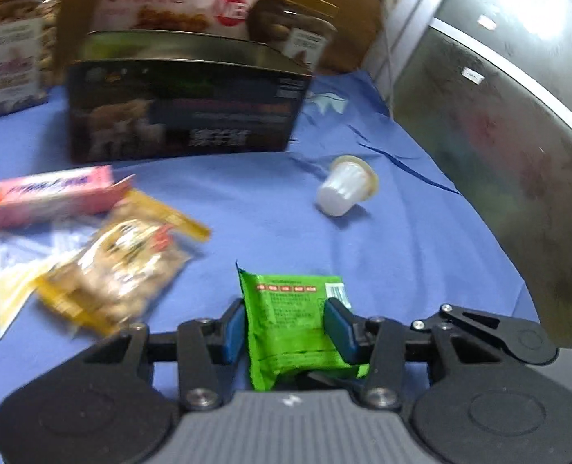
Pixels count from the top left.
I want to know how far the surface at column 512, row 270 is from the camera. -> 34.4 centimetres
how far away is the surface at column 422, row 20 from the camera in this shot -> 45.9 centimetres
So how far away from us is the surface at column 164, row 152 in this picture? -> 22.7 centimetres
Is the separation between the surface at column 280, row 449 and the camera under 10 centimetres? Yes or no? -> yes
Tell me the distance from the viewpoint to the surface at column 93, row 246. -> 13.3 centimetres
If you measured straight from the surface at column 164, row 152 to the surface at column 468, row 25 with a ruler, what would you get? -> 57.4 centimetres
